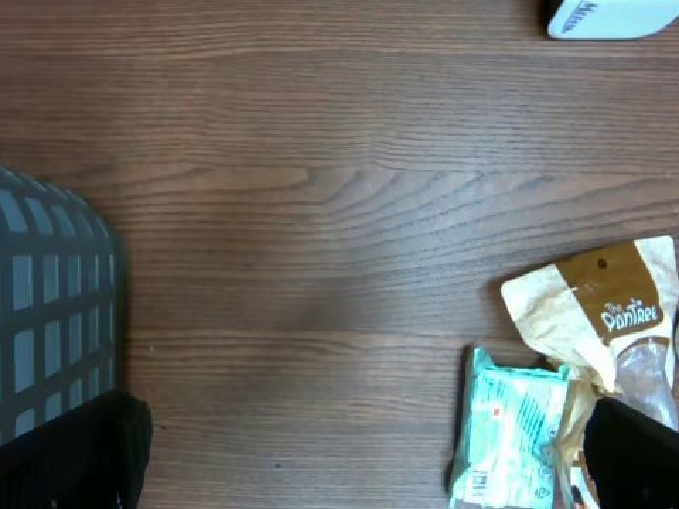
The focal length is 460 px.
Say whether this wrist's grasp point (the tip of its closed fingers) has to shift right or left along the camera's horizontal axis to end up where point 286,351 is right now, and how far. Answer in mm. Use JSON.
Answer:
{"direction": "left", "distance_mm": 44}

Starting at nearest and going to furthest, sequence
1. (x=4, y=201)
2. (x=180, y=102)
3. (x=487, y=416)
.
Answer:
(x=4, y=201) → (x=487, y=416) → (x=180, y=102)

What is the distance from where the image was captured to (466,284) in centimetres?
34.6

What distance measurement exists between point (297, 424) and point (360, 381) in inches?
2.29

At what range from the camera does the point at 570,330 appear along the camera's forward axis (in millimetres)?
294

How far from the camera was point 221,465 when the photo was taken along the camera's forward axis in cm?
35.3

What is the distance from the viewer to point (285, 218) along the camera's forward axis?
348mm

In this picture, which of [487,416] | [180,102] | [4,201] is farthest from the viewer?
[180,102]

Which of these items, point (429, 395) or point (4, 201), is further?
point (429, 395)

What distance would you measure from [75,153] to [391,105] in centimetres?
23.8

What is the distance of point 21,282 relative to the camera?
0.683ft

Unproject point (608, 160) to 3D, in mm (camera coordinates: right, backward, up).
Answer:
(208, -342, 72)

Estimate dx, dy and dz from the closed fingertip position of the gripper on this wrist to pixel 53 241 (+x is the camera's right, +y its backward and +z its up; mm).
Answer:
(-147, -142, 41)

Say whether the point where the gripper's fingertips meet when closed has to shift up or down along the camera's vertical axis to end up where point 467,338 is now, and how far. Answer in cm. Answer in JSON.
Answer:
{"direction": "down", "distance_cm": 3.1}

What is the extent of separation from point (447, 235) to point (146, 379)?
0.252m

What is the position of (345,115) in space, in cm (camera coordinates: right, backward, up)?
(0.5, -34.5, 10.4)

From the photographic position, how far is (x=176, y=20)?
347mm

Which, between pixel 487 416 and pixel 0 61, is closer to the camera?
pixel 487 416

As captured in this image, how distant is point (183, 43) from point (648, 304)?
38.4 centimetres

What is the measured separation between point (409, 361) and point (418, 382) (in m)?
0.018

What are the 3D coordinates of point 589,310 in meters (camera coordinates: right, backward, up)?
(0.166, -0.296, -0.037)

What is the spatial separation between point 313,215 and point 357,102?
0.091m

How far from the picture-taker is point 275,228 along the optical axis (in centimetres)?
34.8

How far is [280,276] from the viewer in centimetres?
34.9

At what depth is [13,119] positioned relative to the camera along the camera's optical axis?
350mm

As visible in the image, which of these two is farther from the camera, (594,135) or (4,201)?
(594,135)

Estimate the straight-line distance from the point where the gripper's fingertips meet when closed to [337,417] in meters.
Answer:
0.271
